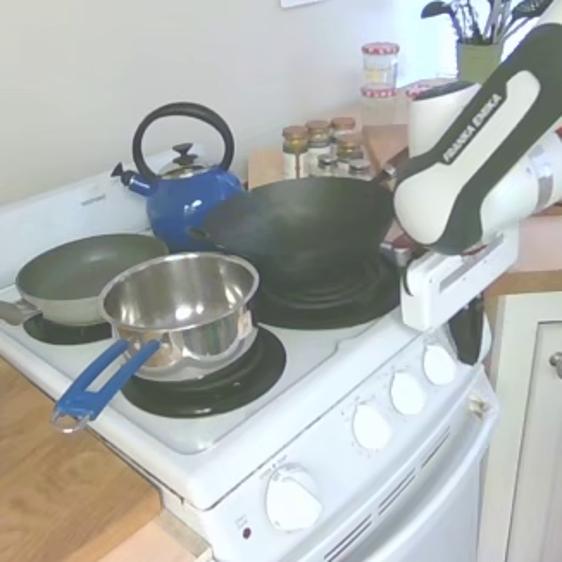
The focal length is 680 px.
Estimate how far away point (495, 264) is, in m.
0.812
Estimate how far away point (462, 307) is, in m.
0.793
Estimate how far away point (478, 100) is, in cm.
54.6
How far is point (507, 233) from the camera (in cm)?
81.9
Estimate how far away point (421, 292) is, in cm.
72.7
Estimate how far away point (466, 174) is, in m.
0.572
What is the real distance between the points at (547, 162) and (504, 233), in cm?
20.6
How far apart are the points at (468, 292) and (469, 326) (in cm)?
5.4
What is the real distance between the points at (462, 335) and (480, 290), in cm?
6.0
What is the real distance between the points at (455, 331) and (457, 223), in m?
0.273
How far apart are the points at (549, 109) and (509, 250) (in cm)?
37.0
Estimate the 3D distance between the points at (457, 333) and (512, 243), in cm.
13.0
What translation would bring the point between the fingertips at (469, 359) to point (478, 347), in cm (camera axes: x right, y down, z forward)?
0.6, -1.8, -1.3
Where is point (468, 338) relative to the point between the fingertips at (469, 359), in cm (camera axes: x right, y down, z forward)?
-1.2, -3.2, -3.1
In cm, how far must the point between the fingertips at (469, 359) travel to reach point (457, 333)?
4.8
